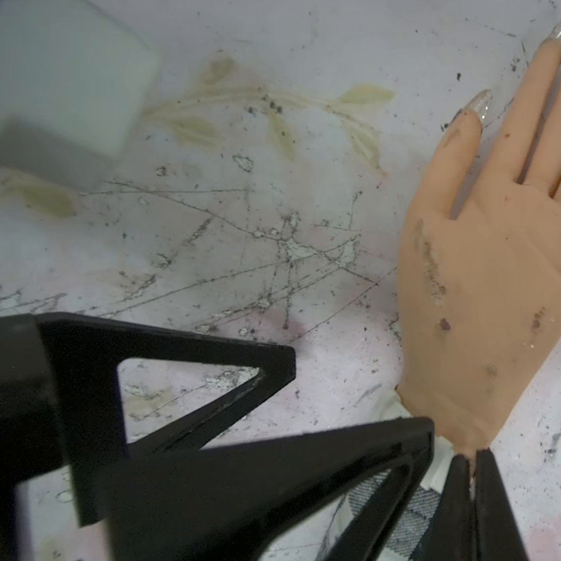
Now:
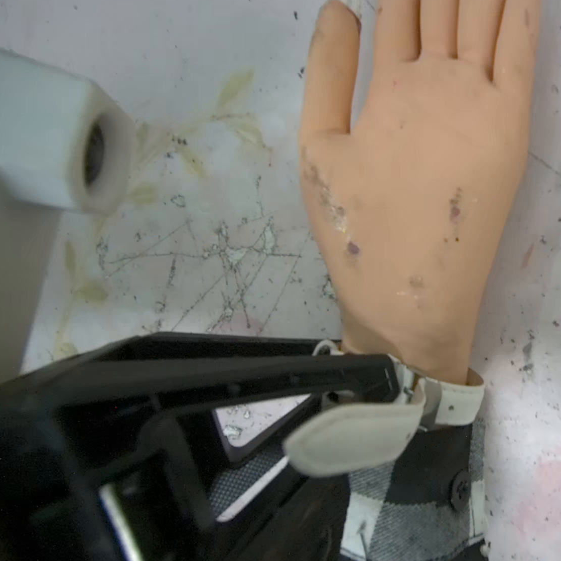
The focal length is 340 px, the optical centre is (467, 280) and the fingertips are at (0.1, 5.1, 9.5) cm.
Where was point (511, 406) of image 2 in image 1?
[528, 478]
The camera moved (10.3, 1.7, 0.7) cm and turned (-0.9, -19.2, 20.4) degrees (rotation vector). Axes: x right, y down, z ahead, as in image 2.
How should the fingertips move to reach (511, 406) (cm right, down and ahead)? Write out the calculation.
Same point in image 1: (528, 478)
Lens distortion: small
Corrected for the turn = (528, 478) rotated by (0.9, 19.2, -20.4) degrees = (735, 442)
Parallax in x = 735 - 511 = 224 px
Pixels from centre = 735 - 467 = 268 px
Depth = (focal length × move right - pixels from centre × move ahead) / parallax = (340 × 10.3 - 268 × 0.7) / 224 = (3502 - 187.6) / 224 = 3314.4 / 224 = 14.8 cm
Right of the camera ≈ 1.9 cm
Down from the camera ≈ 5.1 cm
Offset = (right, down, depth) - fingertips = (1.9, 5.1, 14.8) - (0.1, 5.1, 9.5) = (1.8, 0.0, 5.3) cm
Between the fingers? no
